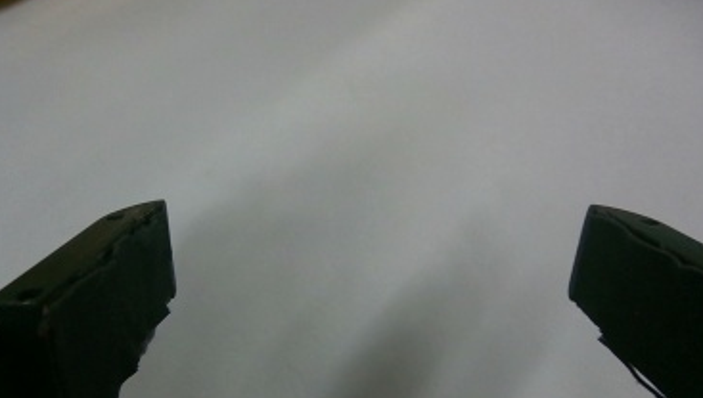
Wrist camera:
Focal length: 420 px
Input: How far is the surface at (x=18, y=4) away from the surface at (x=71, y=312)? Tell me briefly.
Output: Roughly 201 mm in a straight line.
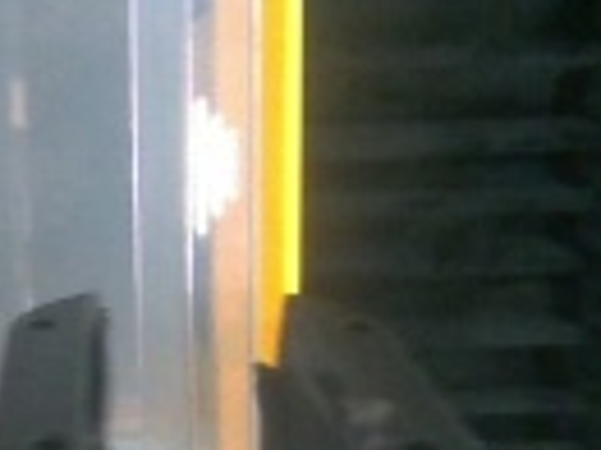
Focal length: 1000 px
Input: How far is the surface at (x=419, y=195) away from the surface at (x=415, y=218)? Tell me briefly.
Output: Roughly 49 mm in a straight line.
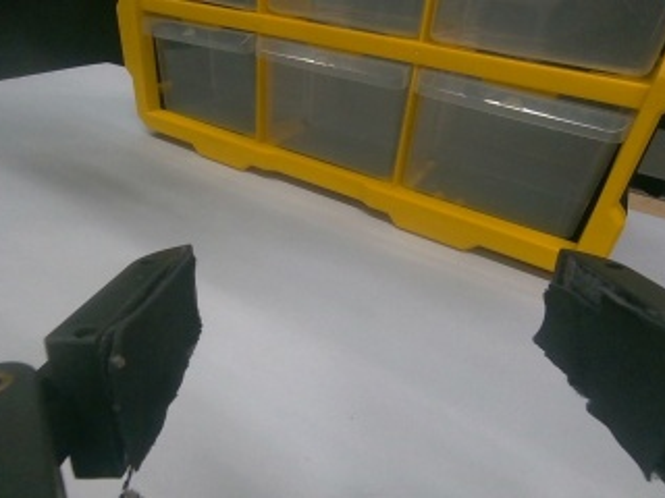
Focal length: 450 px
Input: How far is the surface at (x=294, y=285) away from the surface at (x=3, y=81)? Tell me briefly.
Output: Roughly 488 mm in a straight line.
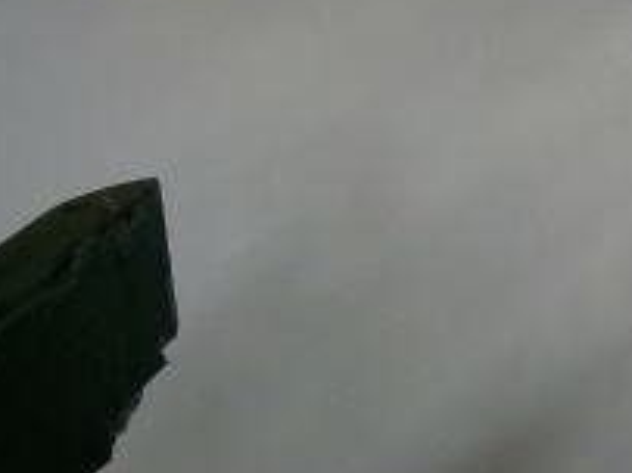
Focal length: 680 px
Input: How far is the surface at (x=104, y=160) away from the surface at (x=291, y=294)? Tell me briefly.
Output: Roughly 71 mm in a straight line.
